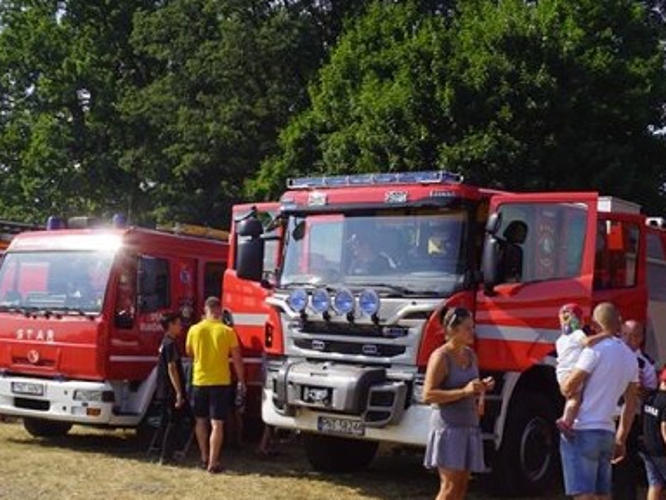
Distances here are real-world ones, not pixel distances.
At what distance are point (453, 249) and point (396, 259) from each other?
60 centimetres

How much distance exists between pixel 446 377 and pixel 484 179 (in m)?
17.8

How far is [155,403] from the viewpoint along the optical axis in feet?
48.2

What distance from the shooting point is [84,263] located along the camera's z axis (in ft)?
48.1

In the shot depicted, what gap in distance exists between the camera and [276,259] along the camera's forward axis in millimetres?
13039

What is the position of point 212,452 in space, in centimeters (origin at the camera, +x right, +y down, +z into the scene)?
(-132, 221, 1301)

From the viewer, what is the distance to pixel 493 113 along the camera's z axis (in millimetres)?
26420

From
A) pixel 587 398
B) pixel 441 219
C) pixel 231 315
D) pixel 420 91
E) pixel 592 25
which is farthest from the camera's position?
pixel 592 25

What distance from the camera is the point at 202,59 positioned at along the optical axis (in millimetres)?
35211

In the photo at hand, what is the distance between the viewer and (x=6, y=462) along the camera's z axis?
12.8 metres

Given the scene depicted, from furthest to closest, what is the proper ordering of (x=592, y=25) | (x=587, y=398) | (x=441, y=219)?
(x=592, y=25)
(x=441, y=219)
(x=587, y=398)

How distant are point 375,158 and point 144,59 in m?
16.0

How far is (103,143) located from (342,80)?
11298 mm

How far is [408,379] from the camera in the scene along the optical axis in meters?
11.4

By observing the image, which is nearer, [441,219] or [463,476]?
[463,476]

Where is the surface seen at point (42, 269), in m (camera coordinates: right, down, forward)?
(-3.68, 0.25, 14.97)

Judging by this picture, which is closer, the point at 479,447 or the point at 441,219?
the point at 479,447

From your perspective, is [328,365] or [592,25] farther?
[592,25]

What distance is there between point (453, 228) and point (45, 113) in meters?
30.0

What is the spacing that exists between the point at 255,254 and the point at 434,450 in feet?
16.6

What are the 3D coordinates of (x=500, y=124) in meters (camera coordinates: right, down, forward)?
(3.59, -2.72, 26.48)

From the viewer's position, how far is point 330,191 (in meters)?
12.5

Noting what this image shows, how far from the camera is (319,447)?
13721mm
